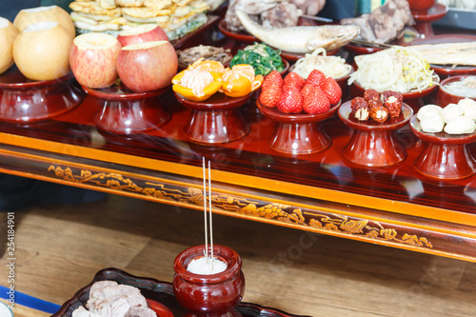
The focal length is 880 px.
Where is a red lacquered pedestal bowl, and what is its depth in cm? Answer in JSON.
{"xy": [128, 109], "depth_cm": 135.8}
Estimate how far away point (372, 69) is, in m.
1.308
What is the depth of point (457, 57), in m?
1.379
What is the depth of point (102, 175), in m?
1.336
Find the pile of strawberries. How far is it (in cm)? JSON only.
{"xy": [300, 92], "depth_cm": 124.1}
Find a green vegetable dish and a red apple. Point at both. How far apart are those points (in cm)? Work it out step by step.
Green vegetable dish: pixel (259, 58), depth ≈ 137.9 cm
Red apple: pixel (147, 66), depth ≈ 131.0 cm
Gap across the image ≈ 17.1 cm
Depth gap = 137.9 - 131.0 = 6.9 cm
Straight-line distance = sqrt(gap across the image^2 + depth gap^2) = sqrt(17.1^2 + 6.9^2) = 18.4 cm
